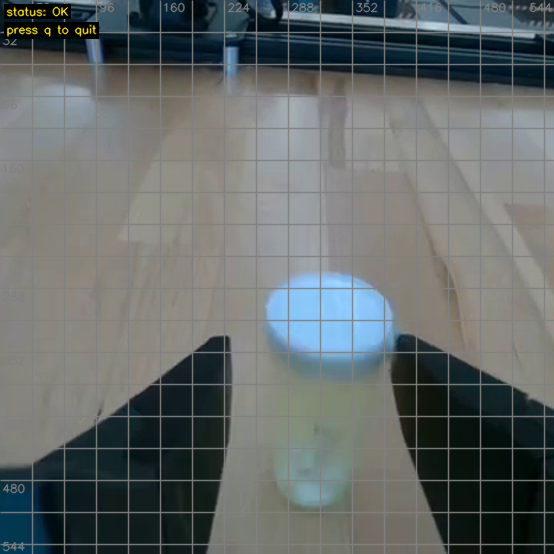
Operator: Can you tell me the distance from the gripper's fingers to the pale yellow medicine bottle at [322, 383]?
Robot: 0.006 m
